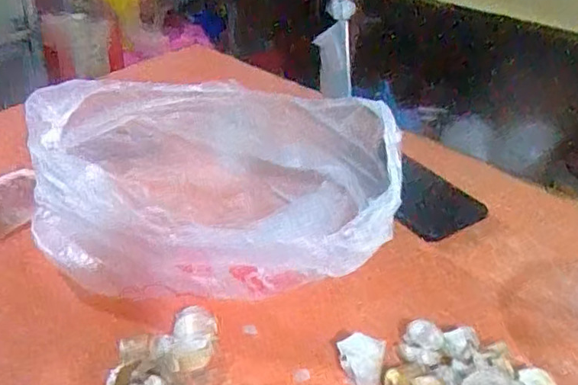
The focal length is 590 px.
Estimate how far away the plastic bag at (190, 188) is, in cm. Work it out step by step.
Endpoints: (35, 181), (402, 188)
True span ≈ 28.1 cm
Span in pixels = √((402 - 35)² + (188 - 181)²) = 367 px
Depth = focal length · true span / span in pixels = 590 · 28.1 / 367 = 45.2 cm
